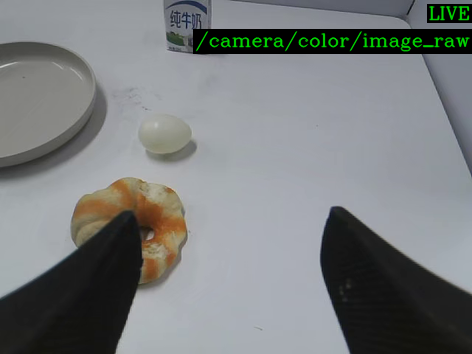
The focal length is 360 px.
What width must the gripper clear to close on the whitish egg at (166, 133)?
approx. 5.8 cm
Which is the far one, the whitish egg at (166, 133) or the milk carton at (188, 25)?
the milk carton
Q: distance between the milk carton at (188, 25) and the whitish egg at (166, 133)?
approx. 20.6 cm
